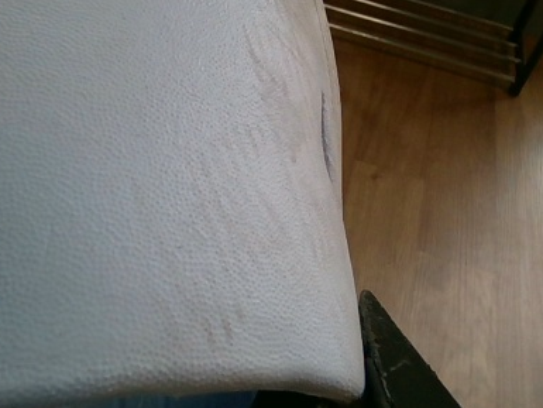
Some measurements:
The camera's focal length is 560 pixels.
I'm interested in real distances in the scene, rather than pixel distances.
How long would a straight line from pixel (478, 161) to pixel (169, 229) be? Use a full sentence.
The segment joining pixel (478, 161) and pixel (169, 229) has a length of 81.4 centimeters.

What is the distance between the camera and pixel (452, 229)? Use a full sentence.
The distance between the lens and pixel (452, 229) is 72.2 centimeters.

Range to pixel (478, 161)? Use a full sentence.
Pixel (478, 161) is at a depth of 80.9 centimeters.

Which is closer to the camera if you compare pixel (380, 242) and pixel (302, 386)? Use a full sentence.
In this photo, of pixel (380, 242) and pixel (302, 386), the one closer to the camera is pixel (302, 386).

please estimate depth for pixel (289, 390)
Use a full sentence.
The range from the camera to pixel (289, 390) is 6.5 centimeters.

how far pixel (452, 229) from pixel (220, 130)
Use a full sentence.
The straight-line distance between pixel (452, 229) and pixel (220, 130) is 69.9 centimeters.

Is the camera more than 10 centimeters away from pixel (169, 229)?
No.

